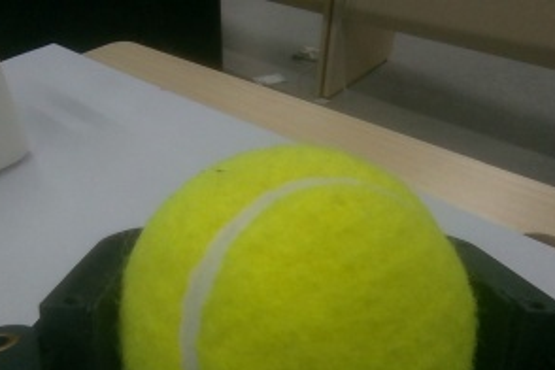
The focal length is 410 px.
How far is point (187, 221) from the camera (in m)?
0.07
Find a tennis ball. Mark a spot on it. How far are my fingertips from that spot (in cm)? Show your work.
Where the fingertips would meet: pixel (274, 258), depth ≈ 11.2 cm
Tennis ball: pixel (297, 321), depth ≈ 5.6 cm
Forward = object depth − fingertip depth = 5.6 − 11.2 = -5.6 cm
Right of the fingertips ≈ -0.1 cm
Down from the fingertips ≈ 0.5 cm
Distance = √(forward² + right² + down²) = √((-5.6)² + (-0.1)² + 0.5²) = 5.6 cm
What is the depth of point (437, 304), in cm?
6.3
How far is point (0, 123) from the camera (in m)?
0.29
